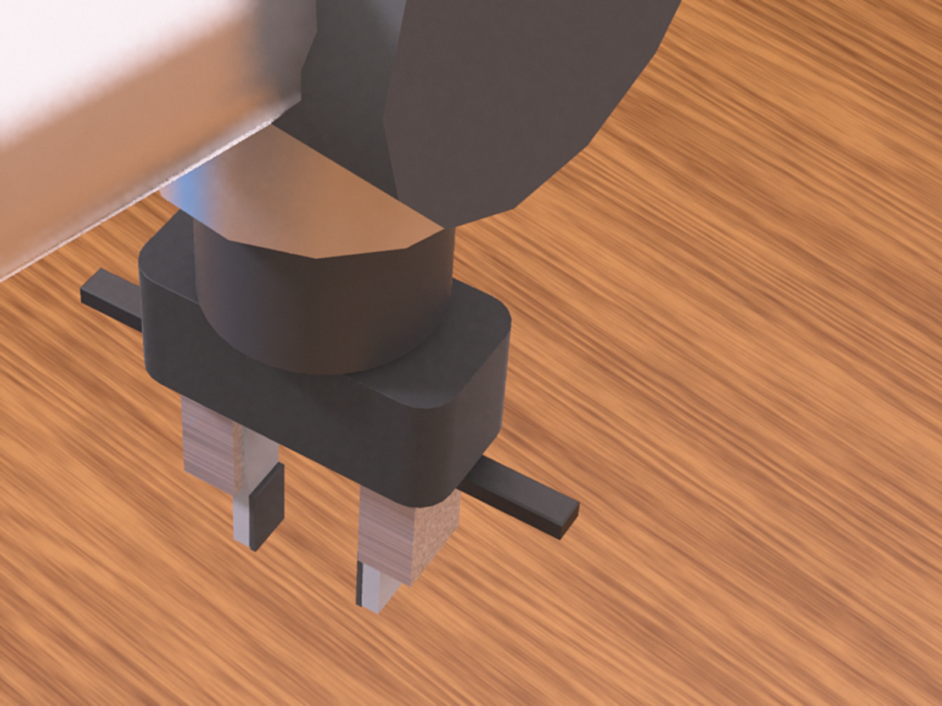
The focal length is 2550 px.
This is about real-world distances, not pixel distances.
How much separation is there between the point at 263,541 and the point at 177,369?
7.4 centimetres

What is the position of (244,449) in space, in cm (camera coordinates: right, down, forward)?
(-5.4, 2.3, 60.7)

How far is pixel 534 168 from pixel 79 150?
0.388 feet

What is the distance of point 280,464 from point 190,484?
4.105 ft

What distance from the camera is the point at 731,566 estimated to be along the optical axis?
6.038 ft

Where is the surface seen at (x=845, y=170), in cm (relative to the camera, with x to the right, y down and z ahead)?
(31.3, -15.3, 213.2)

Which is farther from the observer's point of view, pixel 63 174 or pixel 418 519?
pixel 418 519

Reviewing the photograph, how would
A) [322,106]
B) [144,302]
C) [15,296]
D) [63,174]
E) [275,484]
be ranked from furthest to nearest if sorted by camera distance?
[15,296] > [275,484] > [144,302] > [322,106] > [63,174]

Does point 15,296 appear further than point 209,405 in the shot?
Yes

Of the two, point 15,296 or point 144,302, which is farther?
point 15,296

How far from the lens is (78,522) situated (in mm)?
1835

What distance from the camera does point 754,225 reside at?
2.081 meters

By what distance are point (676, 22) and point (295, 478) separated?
621 millimetres

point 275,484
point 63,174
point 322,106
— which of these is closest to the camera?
point 63,174

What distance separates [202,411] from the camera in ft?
1.960

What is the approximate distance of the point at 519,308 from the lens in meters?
2.003

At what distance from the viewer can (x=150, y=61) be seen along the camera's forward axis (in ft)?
1.287

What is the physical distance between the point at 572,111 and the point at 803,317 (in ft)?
5.094

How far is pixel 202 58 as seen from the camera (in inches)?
15.82

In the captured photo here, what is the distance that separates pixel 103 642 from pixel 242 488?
1.176 m

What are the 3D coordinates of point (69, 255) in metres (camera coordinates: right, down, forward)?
(-0.317, -0.077, 2.016)

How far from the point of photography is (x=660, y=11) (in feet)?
1.607

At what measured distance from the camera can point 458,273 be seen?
202.6 centimetres
